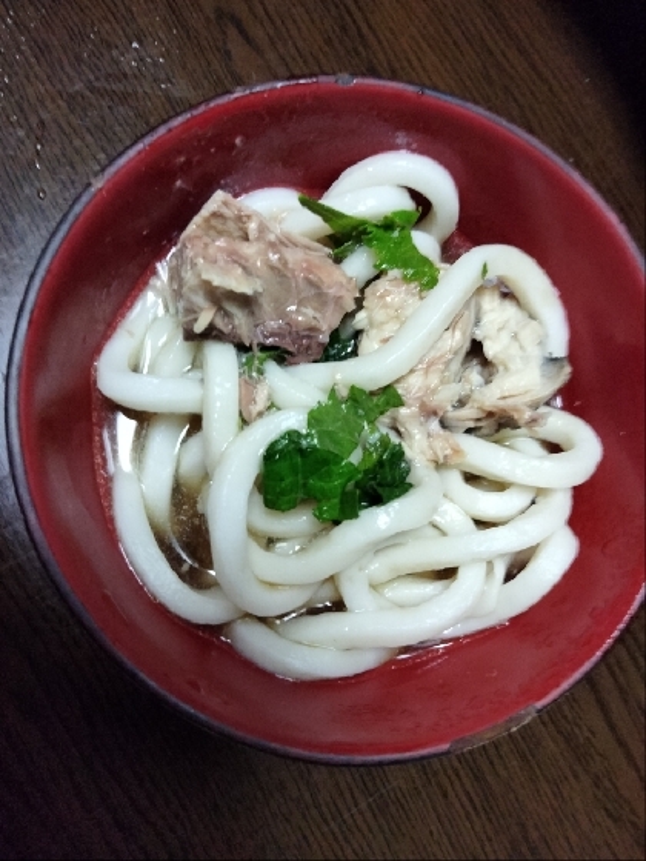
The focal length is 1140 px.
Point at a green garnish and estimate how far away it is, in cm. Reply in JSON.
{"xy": [331, 460], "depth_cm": 24.7}
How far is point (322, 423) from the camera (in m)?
0.250
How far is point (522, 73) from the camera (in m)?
0.296
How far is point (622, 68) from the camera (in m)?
0.301
